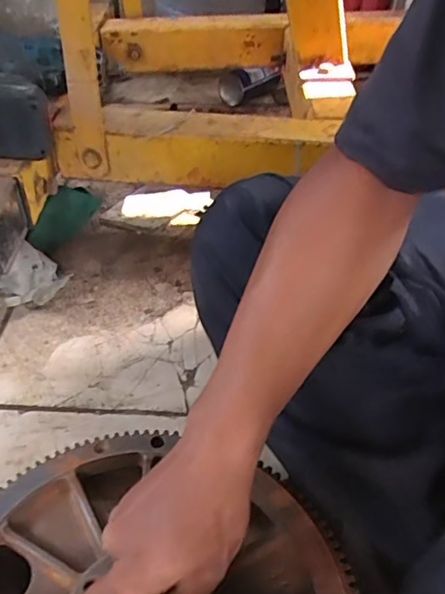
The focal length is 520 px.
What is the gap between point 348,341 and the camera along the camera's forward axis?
1.275 ft

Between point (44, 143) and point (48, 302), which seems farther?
point (48, 302)

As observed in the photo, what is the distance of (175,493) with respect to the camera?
0.993 ft

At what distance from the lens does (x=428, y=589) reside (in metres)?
0.336

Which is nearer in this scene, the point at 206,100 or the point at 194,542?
the point at 194,542

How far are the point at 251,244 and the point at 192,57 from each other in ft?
2.212

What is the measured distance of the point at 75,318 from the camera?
65.2 centimetres

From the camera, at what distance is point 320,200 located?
1.252 feet

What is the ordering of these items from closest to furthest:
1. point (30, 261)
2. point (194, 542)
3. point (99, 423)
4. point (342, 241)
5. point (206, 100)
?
1. point (194, 542)
2. point (342, 241)
3. point (99, 423)
4. point (30, 261)
5. point (206, 100)

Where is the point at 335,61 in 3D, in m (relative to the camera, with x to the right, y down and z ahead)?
(0.164, -0.341, 0.818)

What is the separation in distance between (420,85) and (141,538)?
11.92 inches

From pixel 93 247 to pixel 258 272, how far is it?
1.476 feet

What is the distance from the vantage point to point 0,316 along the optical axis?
2.120 ft

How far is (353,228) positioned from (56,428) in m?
0.354

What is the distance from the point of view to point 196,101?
1.194 metres

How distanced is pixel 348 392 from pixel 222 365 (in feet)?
0.327

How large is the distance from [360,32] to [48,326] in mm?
785

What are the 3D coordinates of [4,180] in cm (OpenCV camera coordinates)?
(-24.1, -12.6, 57.9)

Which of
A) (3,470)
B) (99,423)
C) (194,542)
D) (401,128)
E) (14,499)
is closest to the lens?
(194,542)

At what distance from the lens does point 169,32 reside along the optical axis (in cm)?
97.5

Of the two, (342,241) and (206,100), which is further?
(206,100)

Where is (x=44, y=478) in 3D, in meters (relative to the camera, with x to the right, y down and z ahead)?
(-0.152, 0.155, 0.422)

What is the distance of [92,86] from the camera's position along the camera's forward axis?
0.644 m
